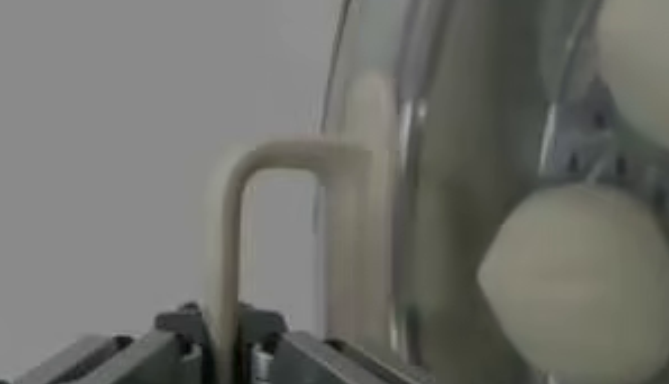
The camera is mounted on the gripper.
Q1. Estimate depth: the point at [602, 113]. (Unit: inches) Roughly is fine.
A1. 12 inches

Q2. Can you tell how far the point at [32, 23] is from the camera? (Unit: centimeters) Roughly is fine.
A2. 46 centimeters

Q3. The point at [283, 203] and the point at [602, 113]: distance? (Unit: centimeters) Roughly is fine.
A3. 26 centimeters

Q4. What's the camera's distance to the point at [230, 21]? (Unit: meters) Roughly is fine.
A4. 0.49 meters

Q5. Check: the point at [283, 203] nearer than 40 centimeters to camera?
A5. No

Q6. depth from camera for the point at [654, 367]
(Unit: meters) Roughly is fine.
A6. 0.28 meters

